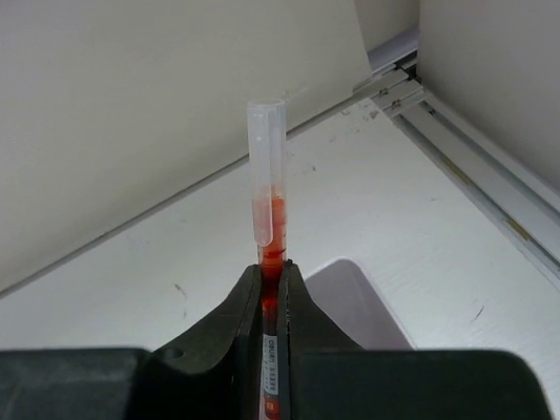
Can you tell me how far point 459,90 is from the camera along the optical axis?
1.402ft

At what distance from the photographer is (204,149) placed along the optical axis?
1.558ft

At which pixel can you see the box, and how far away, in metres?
[356,302], 0.182 metres

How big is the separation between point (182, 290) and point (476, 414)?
0.376m

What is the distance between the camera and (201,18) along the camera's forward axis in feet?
1.251

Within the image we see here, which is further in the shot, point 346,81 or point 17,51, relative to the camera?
point 346,81

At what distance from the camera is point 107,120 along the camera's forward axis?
41.6 centimetres

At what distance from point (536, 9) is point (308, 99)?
0.771ft

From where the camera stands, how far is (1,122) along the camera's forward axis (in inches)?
15.17

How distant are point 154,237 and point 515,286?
1.118ft

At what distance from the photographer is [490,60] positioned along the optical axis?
365mm

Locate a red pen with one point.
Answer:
[267, 191]

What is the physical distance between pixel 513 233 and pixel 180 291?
0.288 meters

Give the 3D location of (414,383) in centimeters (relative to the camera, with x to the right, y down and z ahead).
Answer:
(1.0, 1.3, 3.1)

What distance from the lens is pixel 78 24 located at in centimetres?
35.3

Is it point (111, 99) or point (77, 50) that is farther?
point (111, 99)

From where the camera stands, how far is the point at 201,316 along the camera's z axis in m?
0.095

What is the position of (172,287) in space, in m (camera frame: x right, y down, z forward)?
(-0.101, 0.073, 0.393)

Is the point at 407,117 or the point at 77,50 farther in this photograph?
the point at 407,117
